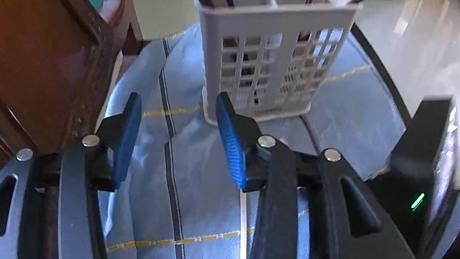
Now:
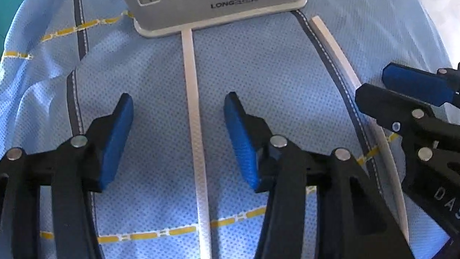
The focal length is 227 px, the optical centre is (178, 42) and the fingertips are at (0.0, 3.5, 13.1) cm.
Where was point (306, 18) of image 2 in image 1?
[306, 120]
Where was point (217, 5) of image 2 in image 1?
[258, 112]
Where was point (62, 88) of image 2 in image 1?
[159, 154]
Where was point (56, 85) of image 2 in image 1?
[148, 148]
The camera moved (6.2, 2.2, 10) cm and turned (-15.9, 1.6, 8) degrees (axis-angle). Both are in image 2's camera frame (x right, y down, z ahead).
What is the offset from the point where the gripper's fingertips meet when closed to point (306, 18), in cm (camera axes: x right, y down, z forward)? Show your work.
Same point in image 1: (306, 120)
Lens distortion: too large to triangulate
Estimated depth: about 13.9 cm
Right of the camera: about 8.9 cm
Down from the camera: about -1.7 cm
Offset = (right, down, depth) - fingertips = (8.9, -1.7, 13.9) - (0.0, 3.5, 13.1) = (8.9, -5.2, 0.8) cm
Between the fingers? no
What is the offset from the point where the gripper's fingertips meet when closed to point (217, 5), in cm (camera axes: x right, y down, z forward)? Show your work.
Same point in image 1: (258, 112)
Lens distortion: too large to triangulate
Estimated depth: about 13.8 cm
Right of the camera = (x - centre x) * depth / focal length = (217 - 178) * 13.8 / 227 = 2.4 cm
Down from the camera = (y - centre y) * depth / focal length = (5 - 42) * 13.8 / 227 = -2.2 cm
Offset = (right, down, depth) - fingertips = (2.4, -2.2, 13.8) - (0.0, 3.5, 13.1) = (2.4, -5.7, 0.7) cm
Between the fingers? no
